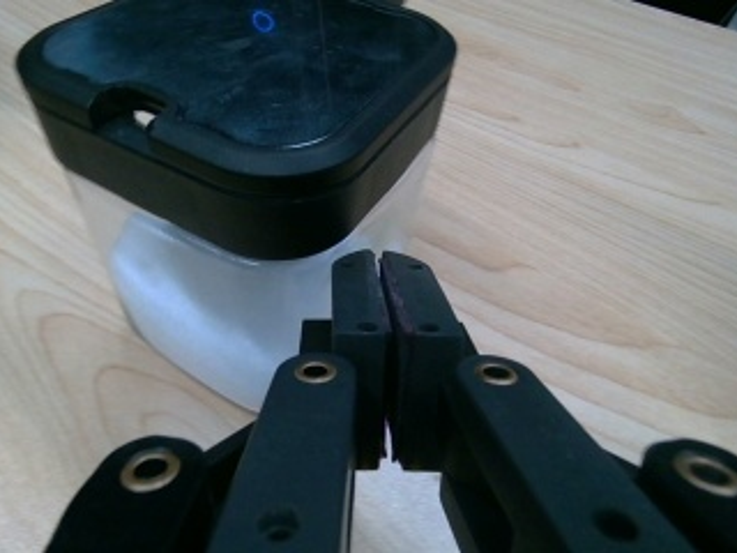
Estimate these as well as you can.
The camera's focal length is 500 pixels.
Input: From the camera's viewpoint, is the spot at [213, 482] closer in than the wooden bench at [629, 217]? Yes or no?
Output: yes
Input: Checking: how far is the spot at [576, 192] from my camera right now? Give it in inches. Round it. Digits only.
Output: 9
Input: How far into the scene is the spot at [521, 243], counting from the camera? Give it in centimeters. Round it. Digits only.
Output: 20
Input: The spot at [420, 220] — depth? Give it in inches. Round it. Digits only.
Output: 8
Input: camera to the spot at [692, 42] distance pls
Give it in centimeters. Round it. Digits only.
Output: 36
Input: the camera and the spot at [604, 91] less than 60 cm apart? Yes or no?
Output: yes
